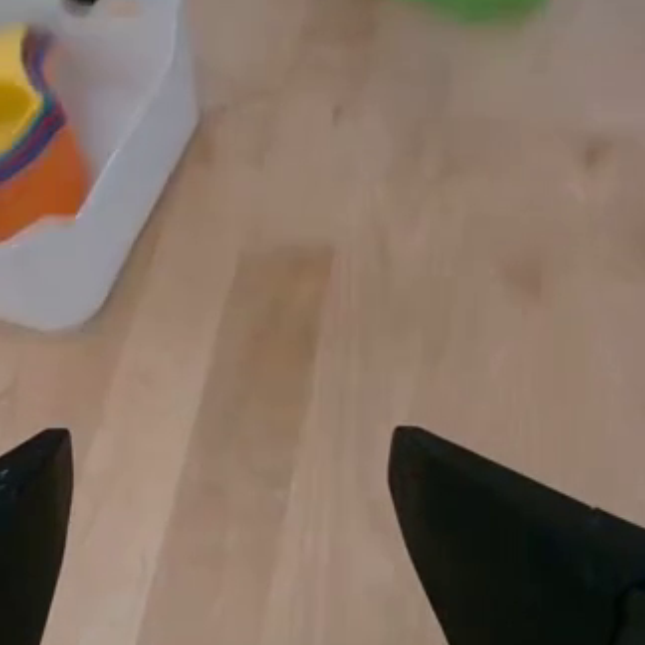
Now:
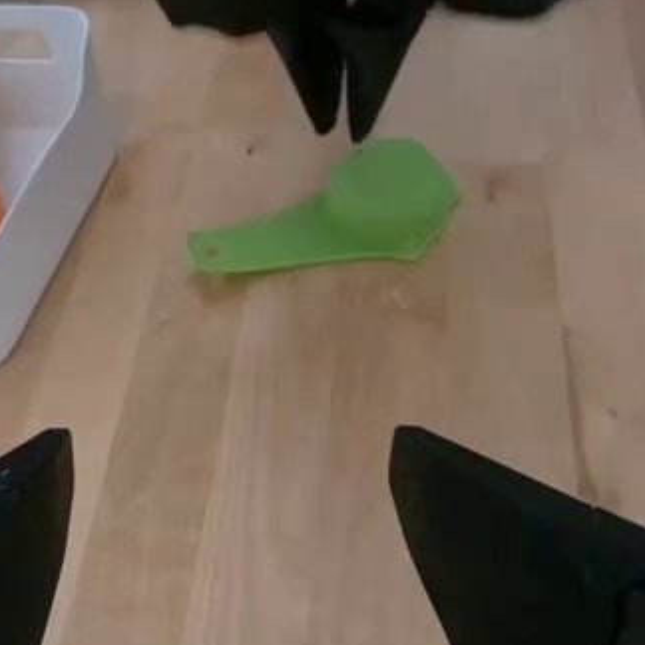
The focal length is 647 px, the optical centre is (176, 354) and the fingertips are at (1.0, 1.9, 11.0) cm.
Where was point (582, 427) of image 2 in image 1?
out of view
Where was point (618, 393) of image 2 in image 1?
out of view
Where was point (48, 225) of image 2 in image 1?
[138, 186]
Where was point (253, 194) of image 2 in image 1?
[342, 159]
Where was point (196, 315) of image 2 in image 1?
[284, 277]
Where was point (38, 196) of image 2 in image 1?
[128, 157]
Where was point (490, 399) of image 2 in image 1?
[586, 374]
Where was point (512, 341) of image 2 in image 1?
[611, 315]
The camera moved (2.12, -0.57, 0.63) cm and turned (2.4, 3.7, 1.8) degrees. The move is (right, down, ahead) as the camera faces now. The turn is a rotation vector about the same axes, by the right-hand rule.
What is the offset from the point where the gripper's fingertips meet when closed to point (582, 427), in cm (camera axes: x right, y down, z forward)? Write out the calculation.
Match in image 1: out of view, so can't triangulate
Estimated depth ≈ 25.0 cm
Right of the camera ≈ 15.9 cm
Down from the camera ≈ 2.8 cm
From the fingertips = (right, down, depth) - fingertips = (15.9, 2.8, 25.0) - (1.0, 1.9, 11.0) = (14.9, 0.9, 14.0) cm
Would closing now pinch that exact spot? no
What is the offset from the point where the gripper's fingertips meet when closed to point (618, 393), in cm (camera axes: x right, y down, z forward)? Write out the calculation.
Match in image 1: out of view, so can't triangulate
Estimated depth ≈ 25.4 cm
Right of the camera ≈ 17.6 cm
Down from the camera ≈ 1.5 cm
From the fingertips = (right, down, depth) - fingertips = (17.6, 1.5, 25.4) - (1.0, 1.9, 11.0) = (16.6, -0.4, 14.4) cm
Would closing now pinch that exact spot? no
